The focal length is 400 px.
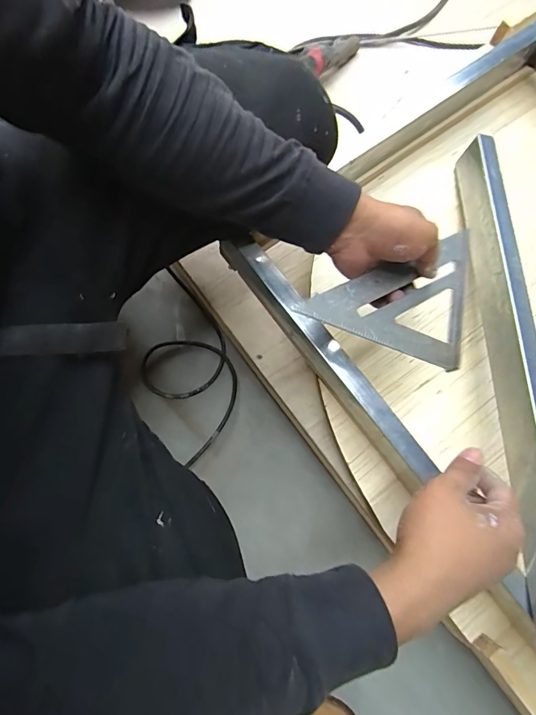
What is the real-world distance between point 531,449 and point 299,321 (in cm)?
27.4

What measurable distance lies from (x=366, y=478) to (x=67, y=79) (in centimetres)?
45.7

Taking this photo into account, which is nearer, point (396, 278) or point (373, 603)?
point (373, 603)

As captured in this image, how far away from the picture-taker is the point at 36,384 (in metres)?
0.311

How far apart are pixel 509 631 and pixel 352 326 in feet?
1.285

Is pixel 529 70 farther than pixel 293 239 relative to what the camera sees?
Yes

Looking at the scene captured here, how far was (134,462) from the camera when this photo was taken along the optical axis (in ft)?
1.042

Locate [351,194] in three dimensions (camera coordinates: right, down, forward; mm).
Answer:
(72, -140, 349)

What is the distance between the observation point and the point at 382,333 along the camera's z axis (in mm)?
390

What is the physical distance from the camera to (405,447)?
421 millimetres

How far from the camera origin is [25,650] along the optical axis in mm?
208

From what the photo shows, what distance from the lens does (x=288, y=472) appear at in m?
0.619

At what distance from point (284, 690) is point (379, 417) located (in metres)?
0.270

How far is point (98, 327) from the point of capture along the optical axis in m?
0.317

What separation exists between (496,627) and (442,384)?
0.915 ft

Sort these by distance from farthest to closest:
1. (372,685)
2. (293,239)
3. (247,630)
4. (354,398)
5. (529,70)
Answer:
(529,70) > (372,685) > (354,398) > (293,239) > (247,630)

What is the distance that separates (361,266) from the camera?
389 mm

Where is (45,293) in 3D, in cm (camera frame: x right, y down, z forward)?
(-18.1, -5.1, 32.4)

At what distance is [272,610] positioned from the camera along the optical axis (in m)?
0.234

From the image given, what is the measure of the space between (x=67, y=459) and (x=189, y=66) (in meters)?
0.308

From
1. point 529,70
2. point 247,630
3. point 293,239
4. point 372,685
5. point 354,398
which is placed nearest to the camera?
point 247,630

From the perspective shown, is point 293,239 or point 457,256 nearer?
point 293,239

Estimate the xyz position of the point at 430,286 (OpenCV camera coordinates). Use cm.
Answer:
(17.4, -7.5, 43.1)
